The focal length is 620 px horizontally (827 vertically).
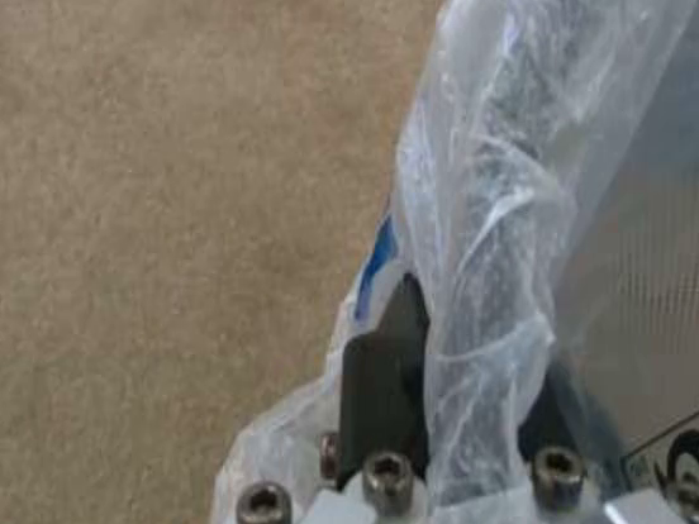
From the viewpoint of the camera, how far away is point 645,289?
0.214 m

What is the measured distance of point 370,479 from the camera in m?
0.095

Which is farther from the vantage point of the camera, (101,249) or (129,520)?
(101,249)

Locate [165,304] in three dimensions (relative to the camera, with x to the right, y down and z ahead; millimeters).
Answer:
(-117, 21, 403)

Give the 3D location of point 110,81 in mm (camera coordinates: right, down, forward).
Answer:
(-172, -98, 468)

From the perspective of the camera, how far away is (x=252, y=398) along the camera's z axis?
1.267 ft

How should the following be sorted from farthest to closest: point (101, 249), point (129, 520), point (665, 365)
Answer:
1. point (101, 249)
2. point (129, 520)
3. point (665, 365)

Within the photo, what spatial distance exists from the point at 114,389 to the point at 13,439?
5.8cm

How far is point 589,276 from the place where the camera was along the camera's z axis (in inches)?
8.40

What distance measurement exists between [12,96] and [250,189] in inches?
6.80

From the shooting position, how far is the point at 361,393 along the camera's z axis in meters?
0.112

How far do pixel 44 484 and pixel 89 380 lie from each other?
0.168ft

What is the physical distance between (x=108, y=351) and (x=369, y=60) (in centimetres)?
26.7

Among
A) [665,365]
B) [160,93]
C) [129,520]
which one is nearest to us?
[665,365]

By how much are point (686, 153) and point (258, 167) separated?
316 mm

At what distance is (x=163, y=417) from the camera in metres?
0.374

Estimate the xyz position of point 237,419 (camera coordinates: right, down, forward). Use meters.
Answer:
(-0.067, 0.073, 0.379)

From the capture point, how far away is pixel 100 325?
391 millimetres

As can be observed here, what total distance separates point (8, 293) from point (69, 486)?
10.5cm

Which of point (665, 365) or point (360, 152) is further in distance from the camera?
point (360, 152)

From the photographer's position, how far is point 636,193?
0.655 feet

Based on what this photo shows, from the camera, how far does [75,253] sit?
16.08 inches

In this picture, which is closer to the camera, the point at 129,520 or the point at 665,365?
the point at 665,365
